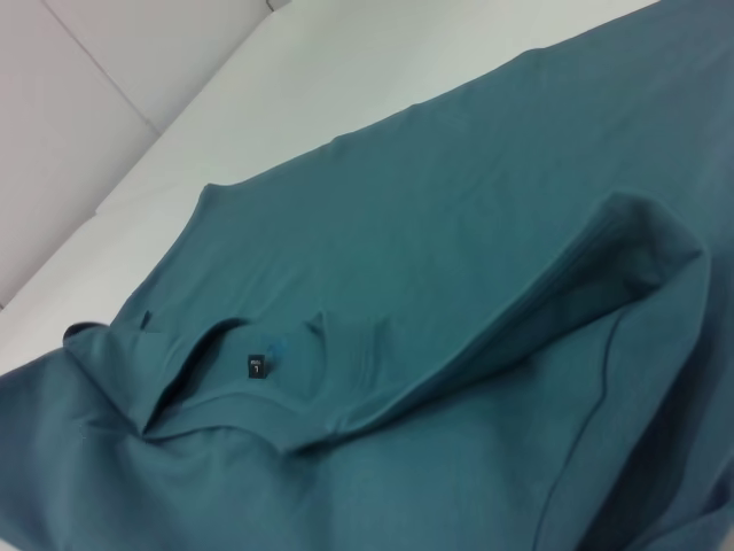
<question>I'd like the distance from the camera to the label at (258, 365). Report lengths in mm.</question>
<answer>425 mm</answer>
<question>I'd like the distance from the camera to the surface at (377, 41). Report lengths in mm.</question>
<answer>814 mm</answer>
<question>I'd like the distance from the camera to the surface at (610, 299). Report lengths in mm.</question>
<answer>327 mm</answer>
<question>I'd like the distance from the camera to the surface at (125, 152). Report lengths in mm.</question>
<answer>1138 mm</answer>
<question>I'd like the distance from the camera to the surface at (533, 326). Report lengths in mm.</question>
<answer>331 mm</answer>
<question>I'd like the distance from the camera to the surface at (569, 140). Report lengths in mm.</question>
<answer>422 mm</answer>
